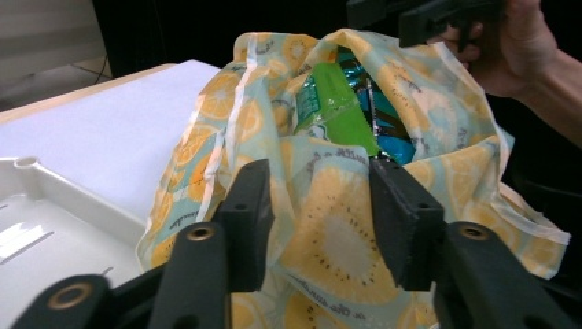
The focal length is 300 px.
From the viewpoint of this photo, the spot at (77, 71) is 1.860 m away.
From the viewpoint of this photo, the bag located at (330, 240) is 0.102 m away.
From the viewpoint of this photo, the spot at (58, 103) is 0.402 m away.
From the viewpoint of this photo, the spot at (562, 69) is 0.260 m away.
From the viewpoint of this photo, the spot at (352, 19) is 0.253 m away.
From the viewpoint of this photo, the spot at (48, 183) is 0.247 m away.
